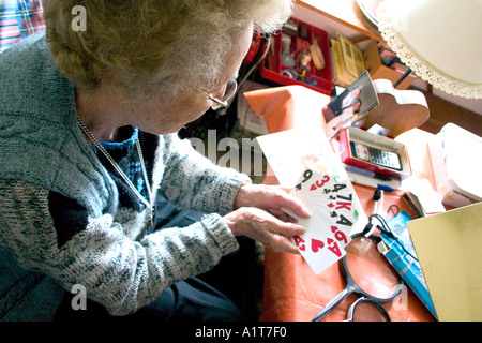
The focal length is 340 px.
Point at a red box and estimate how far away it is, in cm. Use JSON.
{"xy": [296, 46], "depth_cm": 109.0}
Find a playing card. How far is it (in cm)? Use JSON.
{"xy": [318, 244], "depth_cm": 53.2}
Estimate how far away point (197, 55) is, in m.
0.410
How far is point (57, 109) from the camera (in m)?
0.427
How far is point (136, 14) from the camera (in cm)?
36.8
